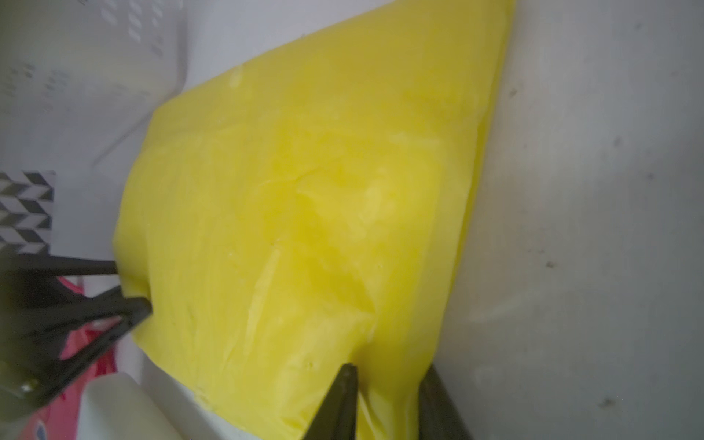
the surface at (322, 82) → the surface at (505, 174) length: 7.7cm
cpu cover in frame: false
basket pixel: (114, 57)
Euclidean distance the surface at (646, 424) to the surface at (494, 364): 3.6cm
